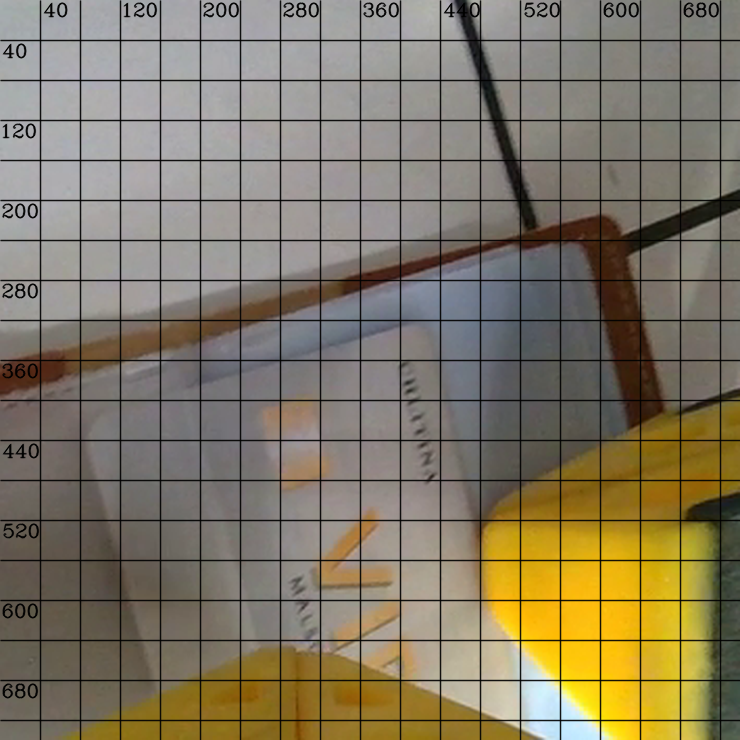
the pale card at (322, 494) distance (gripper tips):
3 centimeters.
